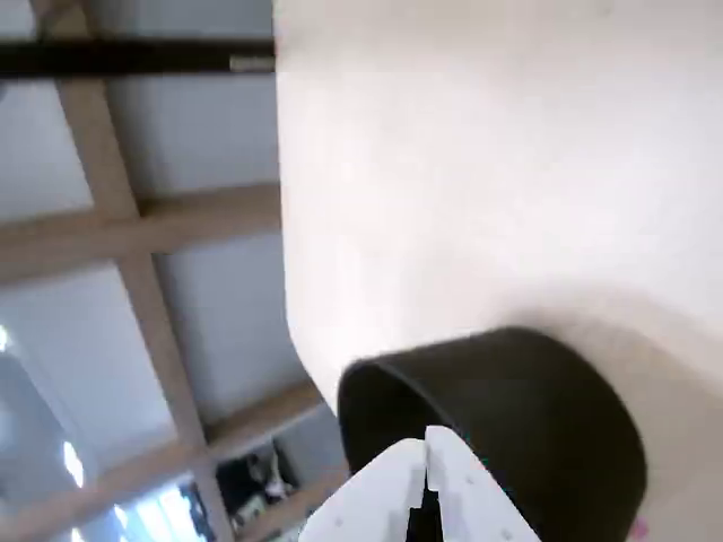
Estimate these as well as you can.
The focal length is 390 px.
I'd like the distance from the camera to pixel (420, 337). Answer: 262 mm
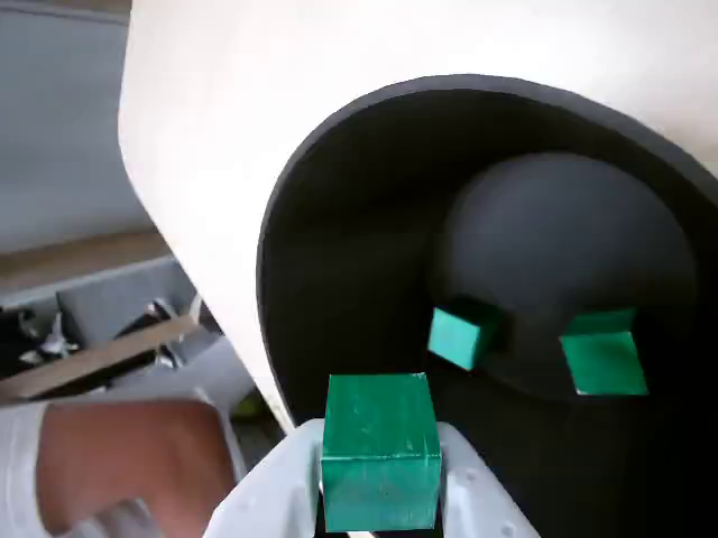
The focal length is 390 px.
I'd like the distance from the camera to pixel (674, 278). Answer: 141 mm
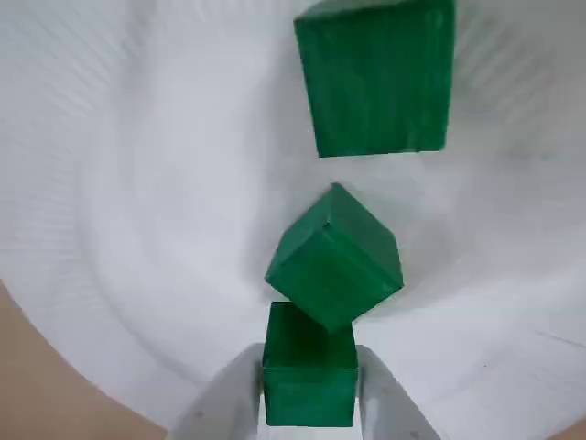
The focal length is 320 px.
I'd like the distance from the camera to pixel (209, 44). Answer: 81 mm
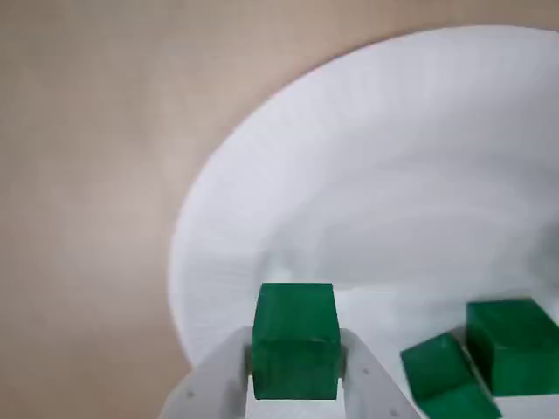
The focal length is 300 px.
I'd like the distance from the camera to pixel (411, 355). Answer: 102 mm
